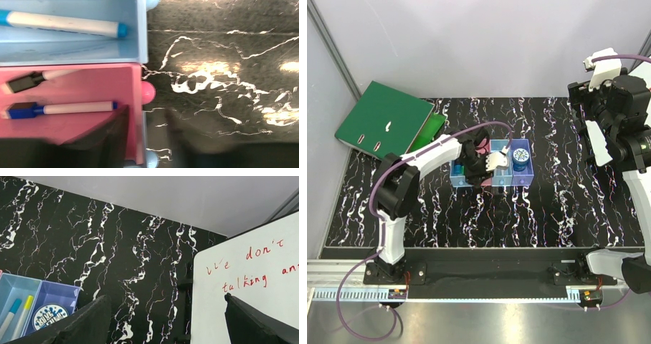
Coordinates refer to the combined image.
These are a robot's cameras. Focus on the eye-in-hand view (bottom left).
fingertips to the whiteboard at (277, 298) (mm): 373
